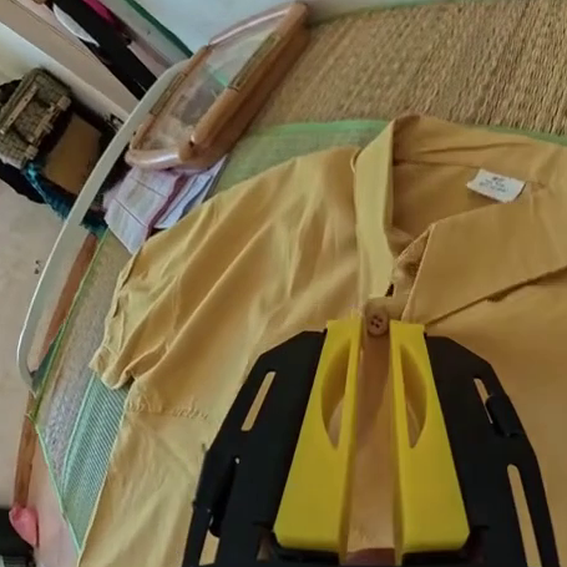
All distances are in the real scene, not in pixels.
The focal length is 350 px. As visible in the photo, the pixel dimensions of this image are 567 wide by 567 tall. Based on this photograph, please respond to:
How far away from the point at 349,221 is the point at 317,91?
0.733 ft

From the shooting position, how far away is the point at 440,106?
259mm

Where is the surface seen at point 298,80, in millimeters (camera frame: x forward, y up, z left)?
(433, 270, -7)

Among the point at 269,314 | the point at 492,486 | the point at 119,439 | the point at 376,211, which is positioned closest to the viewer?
the point at 492,486

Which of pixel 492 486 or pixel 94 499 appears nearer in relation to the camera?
pixel 492 486

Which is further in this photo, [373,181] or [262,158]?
[262,158]

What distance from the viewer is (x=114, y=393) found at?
44.2cm

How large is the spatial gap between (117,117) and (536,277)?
77.58 inches

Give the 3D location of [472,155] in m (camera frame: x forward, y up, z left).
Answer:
(0.210, 0.093, -0.125)

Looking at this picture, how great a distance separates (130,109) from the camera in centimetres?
148.3

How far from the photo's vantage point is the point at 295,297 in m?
0.271

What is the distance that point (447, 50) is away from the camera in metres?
0.282

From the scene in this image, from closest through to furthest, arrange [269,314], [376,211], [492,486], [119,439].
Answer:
[492,486], [376,211], [269,314], [119,439]

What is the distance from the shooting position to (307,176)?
30.9 centimetres

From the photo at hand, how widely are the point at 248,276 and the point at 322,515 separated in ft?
0.879

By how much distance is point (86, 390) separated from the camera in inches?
20.14

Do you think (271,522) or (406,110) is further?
(406,110)

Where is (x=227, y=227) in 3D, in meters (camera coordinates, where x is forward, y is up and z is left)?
(0.360, 0.057, 0.058)

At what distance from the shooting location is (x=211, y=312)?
0.331m

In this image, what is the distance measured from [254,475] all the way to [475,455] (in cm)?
4.9

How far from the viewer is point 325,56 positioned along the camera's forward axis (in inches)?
16.47

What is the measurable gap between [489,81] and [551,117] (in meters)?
0.072
